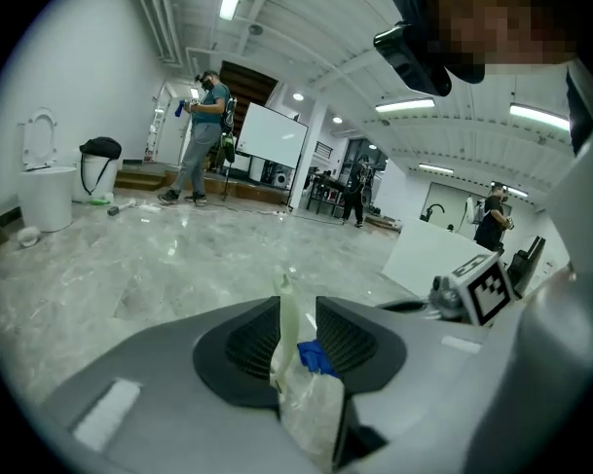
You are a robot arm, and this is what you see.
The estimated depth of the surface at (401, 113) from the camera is 2.25 m.
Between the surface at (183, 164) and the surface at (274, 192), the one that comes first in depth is the surface at (183, 164).
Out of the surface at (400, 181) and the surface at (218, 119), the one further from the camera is the surface at (400, 181).
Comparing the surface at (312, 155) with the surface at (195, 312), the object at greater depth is the surface at (312, 155).
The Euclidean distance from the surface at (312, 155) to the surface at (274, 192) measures 1.22 m.
